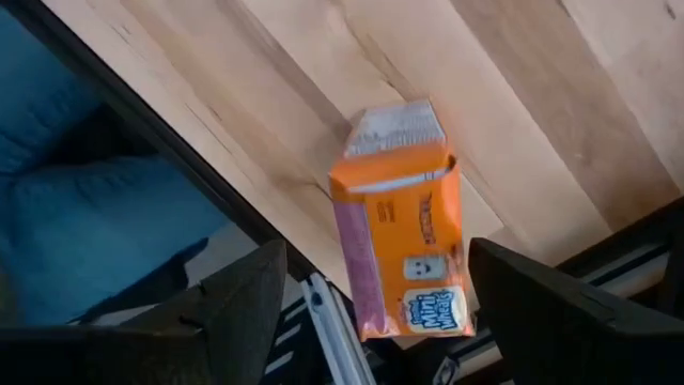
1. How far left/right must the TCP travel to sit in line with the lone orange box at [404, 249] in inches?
right by 0.3
